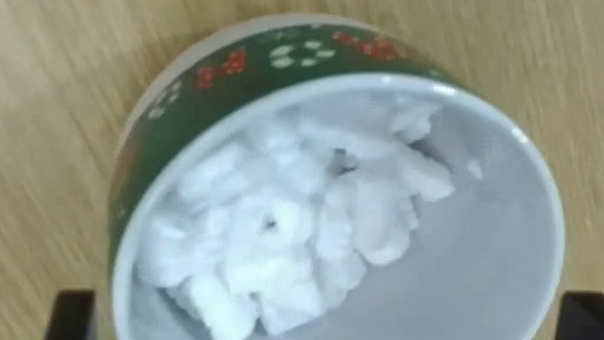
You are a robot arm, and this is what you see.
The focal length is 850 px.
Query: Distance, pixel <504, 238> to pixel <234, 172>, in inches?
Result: About 3.4 in apart.
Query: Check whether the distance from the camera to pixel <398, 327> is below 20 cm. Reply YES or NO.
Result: NO
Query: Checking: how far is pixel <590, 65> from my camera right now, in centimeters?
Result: 32.3 cm, roughly.
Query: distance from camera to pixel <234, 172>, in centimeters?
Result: Looks like 22.0 cm.
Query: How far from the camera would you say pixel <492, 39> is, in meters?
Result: Looks like 0.308 m.
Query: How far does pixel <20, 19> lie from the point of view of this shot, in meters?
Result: It's about 0.260 m away.
